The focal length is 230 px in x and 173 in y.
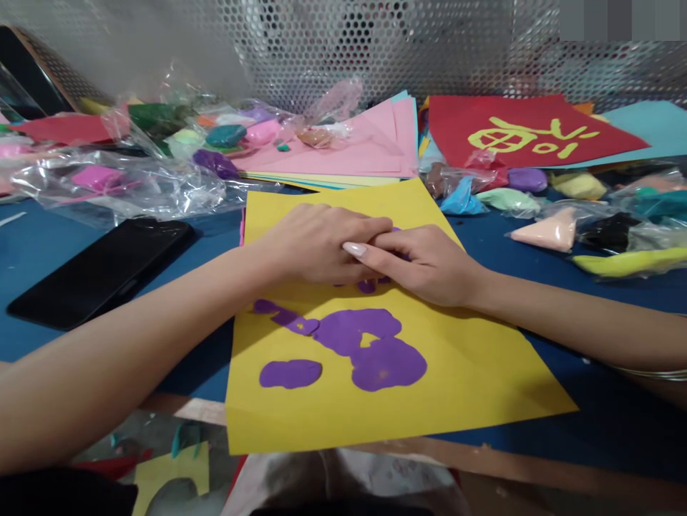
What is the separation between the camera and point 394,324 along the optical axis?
0.574ft

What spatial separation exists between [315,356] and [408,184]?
263 mm

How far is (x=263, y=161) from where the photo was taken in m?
0.343

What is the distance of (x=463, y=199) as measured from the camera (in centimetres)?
25.3

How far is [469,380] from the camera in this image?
14.7 centimetres

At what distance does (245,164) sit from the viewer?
1.118 feet

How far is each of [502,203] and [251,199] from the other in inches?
11.12

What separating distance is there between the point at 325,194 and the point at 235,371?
0.802ft

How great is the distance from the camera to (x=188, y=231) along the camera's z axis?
0.242 metres

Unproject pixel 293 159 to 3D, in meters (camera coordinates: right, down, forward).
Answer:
(-0.076, -0.196, 0.345)

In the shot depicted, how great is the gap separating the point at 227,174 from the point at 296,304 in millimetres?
253

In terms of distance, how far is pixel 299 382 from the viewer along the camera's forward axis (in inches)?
5.79

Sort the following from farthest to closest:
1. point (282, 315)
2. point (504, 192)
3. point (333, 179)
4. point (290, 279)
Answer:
point (333, 179) > point (504, 192) > point (282, 315) > point (290, 279)

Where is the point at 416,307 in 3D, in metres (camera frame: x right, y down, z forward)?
(0.059, 0.053, 0.184)

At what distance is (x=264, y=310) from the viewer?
7.20 inches

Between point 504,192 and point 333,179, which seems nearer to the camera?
point 504,192

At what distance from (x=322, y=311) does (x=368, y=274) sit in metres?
0.055

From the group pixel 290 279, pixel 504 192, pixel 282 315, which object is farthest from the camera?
pixel 504 192

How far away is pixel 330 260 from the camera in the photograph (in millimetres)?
157

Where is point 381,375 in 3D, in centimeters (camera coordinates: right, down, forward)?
(2.5, 10.3, 15.0)

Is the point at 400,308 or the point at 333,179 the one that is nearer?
the point at 400,308

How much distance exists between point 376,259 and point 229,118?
44.8 cm

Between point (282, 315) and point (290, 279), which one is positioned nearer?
point (290, 279)
